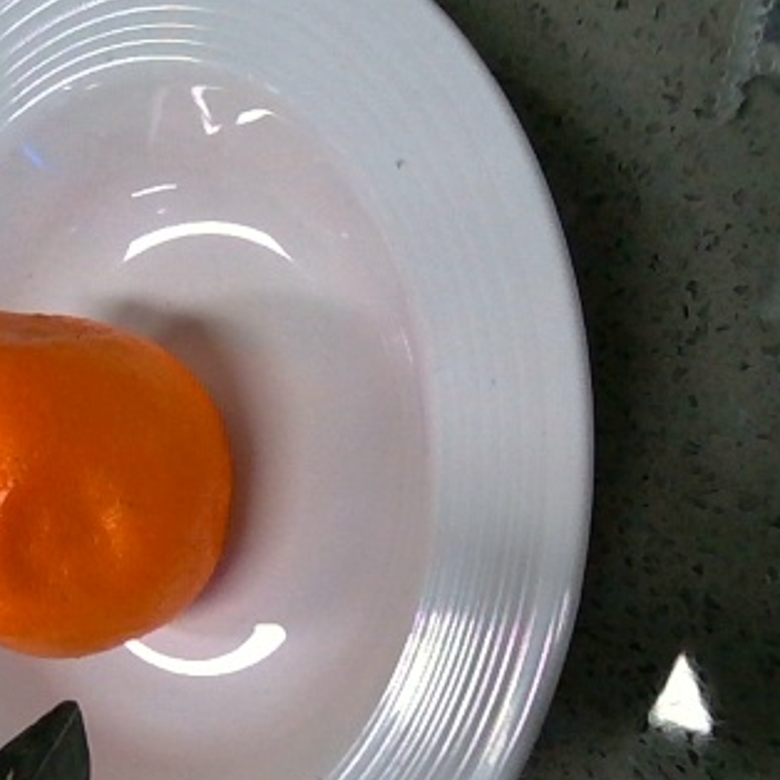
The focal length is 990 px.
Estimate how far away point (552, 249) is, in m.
0.146
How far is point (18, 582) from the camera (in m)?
0.176
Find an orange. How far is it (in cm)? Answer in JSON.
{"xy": [50, 475], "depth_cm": 17.5}
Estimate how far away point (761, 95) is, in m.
0.155
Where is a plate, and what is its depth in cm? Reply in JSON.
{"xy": [199, 127], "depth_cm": 20.0}
